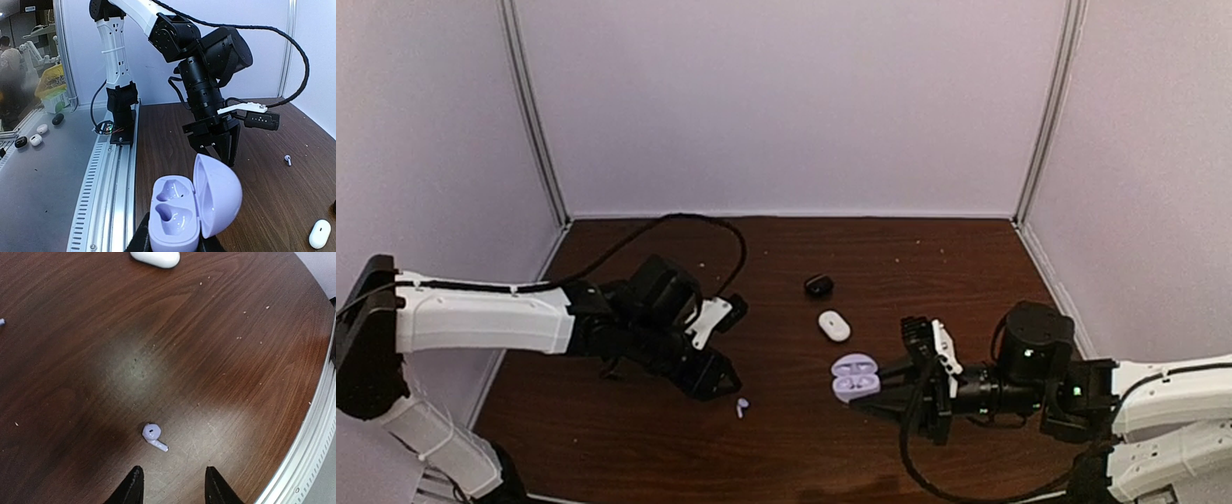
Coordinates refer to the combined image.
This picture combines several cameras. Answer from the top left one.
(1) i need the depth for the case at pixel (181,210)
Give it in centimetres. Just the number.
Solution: 7.3
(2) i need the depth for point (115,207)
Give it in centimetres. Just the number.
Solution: 32.3
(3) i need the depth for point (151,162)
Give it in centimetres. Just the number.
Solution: 43.7
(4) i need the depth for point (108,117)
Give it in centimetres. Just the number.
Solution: 63.4
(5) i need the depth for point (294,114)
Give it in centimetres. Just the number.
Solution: 63.1
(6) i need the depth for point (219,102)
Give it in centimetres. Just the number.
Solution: 27.6
